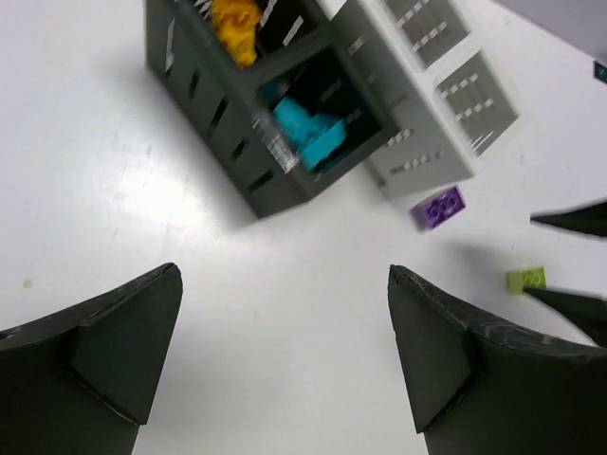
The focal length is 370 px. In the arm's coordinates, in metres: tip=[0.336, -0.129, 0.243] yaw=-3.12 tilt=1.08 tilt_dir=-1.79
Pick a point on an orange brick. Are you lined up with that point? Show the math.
Orange brick: at (235, 17)
Where the gripper would land if it went straight down: (194, 278)
Offset right in the image: about 0.009 m
Offset up in the image: about 0.211 m
Image right, in the arm's axes = (cos(yaw), sin(yaw)) = (cos(-3.12), sin(-3.12)) = (-1.000, -0.022)
Image up, in the arm's axes = (-sin(yaw), cos(yaw)) = (0.022, -1.000)
Move = offset right * image right + offset up * image up = 0.009 * (-1.000, -0.022) + 0.211 * (0.022, -1.000) = (-0.004, -0.211) m
New position = tip + move = (0.336, -0.129) + (-0.004, -0.211) = (0.332, -0.340) m
Distance to move = sqrt((-0.004)^2 + (-0.211)^2) = 0.211 m
Lined up (within 0.02 m)? 0.211 >= 0.02, so no
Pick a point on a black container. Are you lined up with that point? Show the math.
Black container: at (238, 161)
Where the gripper would land if it went straight down: (194, 278)
Offset right in the image: about 0.024 m
Offset up in the image: about 0.102 m
Image right, in the arm's axes = (cos(yaw), sin(yaw)) = (cos(-3.12), sin(-3.12)) = (-1.000, -0.022)
Image up, in the arm's axes = (-sin(yaw), cos(yaw)) = (0.022, -1.000)
Move = offset right * image right + offset up * image up = 0.024 * (-1.000, -0.022) + 0.102 * (0.022, -1.000) = (-0.022, -0.103) m
New position = tip + move = (0.336, -0.129) + (-0.022, -0.103) = (0.314, -0.232) m
Distance to move = sqrt((-0.022)^2 + (-0.103)^2) = 0.105 m
Lined up (within 0.02 m)? 0.105 >= 0.02, so no
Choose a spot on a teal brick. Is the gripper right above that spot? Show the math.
Teal brick: at (305, 131)
Where the gripper would land if it went straight down: (194, 278)
Offset right in the image: about 0.082 m
Offset up in the image: about 0.133 m
Image right, in the arm's axes = (cos(yaw), sin(yaw)) = (cos(-3.12), sin(-3.12)) = (-1.000, -0.022)
Image up, in the arm's axes = (-sin(yaw), cos(yaw)) = (0.022, -1.000)
Move = offset right * image right + offset up * image up = 0.082 * (-1.000, -0.022) + 0.133 * (0.022, -1.000) = (-0.079, -0.135) m
New position = tip + move = (0.336, -0.129) + (-0.079, -0.135) = (0.257, -0.264) m
Distance to move = sqrt((-0.079)^2 + (-0.135)^2) = 0.156 m
Lined up (within 0.02 m)? 0.156 >= 0.02, so no
